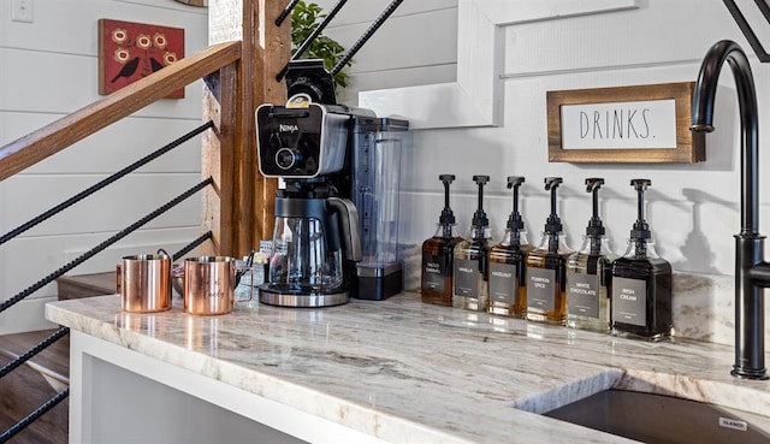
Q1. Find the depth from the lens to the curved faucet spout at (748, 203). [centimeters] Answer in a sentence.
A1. The camera sees the curved faucet spout at (748, 203) at a depth of 168.8 cm.

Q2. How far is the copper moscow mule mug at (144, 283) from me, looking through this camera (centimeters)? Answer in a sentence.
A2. The range from the camera to the copper moscow mule mug at (144, 283) is 201.0 cm.

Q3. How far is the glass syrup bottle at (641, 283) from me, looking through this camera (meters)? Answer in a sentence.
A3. In camera coordinates, the glass syrup bottle at (641, 283) has a depth of 1.841 m.

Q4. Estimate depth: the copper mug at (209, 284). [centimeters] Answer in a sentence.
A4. The camera is separated from the copper mug at (209, 284) by 199.6 cm.

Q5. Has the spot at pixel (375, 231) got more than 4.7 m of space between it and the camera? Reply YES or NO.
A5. NO.

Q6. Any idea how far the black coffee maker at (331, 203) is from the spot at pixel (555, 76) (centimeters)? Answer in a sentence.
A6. The spot at pixel (555, 76) lies at a distance from the black coffee maker at (331, 203) of about 44.3 cm.

